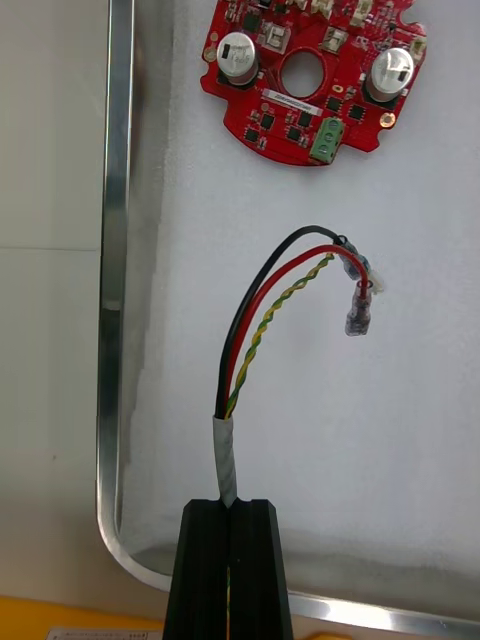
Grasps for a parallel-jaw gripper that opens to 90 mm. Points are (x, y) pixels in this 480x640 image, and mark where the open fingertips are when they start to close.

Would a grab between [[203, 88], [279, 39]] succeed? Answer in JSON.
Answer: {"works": true}

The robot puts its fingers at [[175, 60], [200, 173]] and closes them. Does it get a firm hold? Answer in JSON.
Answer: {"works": false, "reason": "misses"}

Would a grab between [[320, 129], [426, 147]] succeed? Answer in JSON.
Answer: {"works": false, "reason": "misses"}

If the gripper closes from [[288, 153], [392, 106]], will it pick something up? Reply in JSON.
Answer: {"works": false, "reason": "finger_hits_object"}

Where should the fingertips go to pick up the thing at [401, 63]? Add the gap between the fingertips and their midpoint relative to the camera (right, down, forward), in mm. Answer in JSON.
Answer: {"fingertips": [[348, 54], [421, 107]], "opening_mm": 38, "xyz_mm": [64, -100, 164]}

